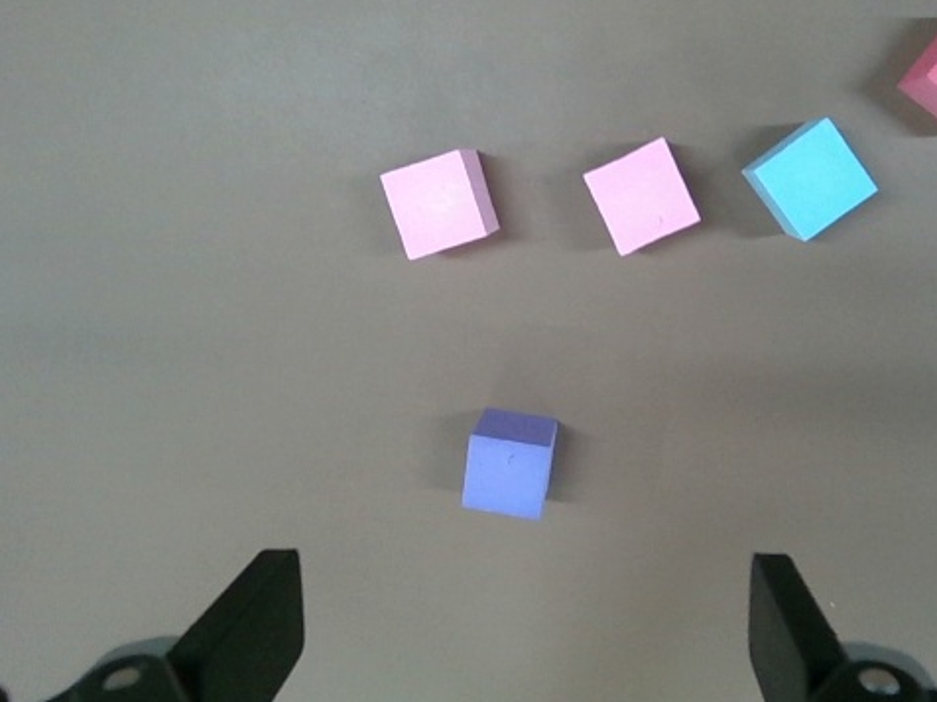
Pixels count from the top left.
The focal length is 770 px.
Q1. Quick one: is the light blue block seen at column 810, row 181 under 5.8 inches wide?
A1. Yes

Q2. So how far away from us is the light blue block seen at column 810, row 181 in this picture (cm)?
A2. 50.9

